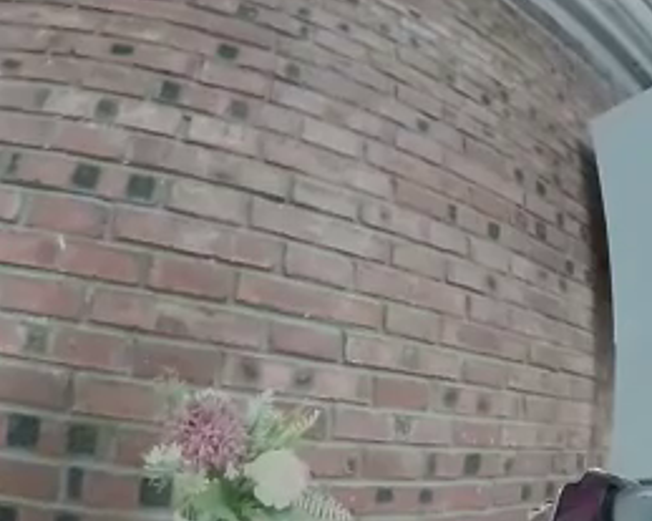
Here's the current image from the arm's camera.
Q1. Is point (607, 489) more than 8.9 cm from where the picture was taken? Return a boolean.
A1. True

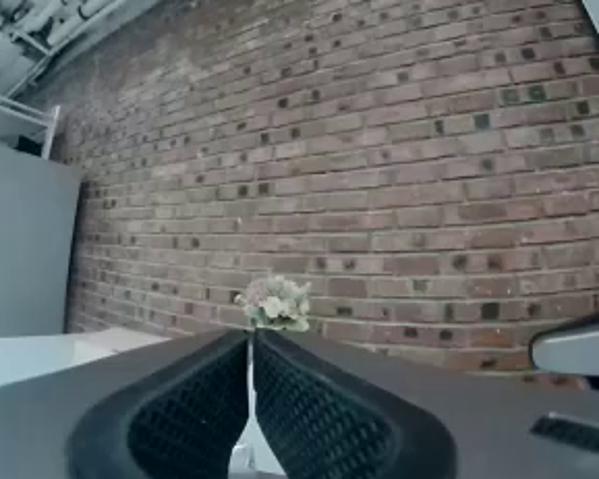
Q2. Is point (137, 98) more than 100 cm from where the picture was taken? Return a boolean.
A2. True

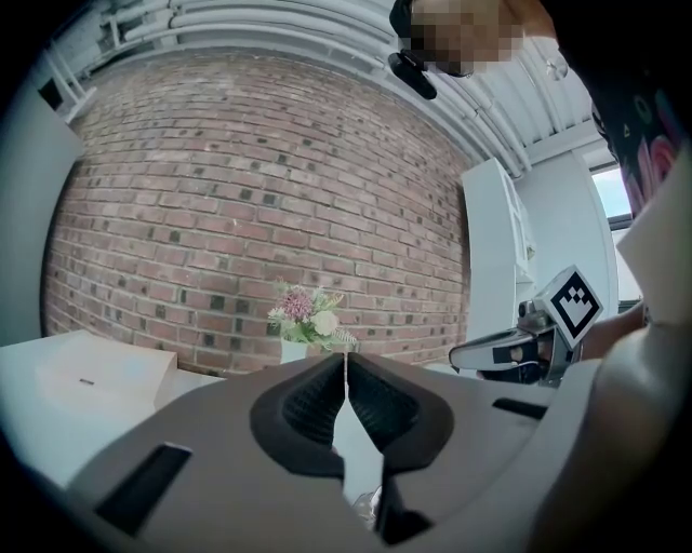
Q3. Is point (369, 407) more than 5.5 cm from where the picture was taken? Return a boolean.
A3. True

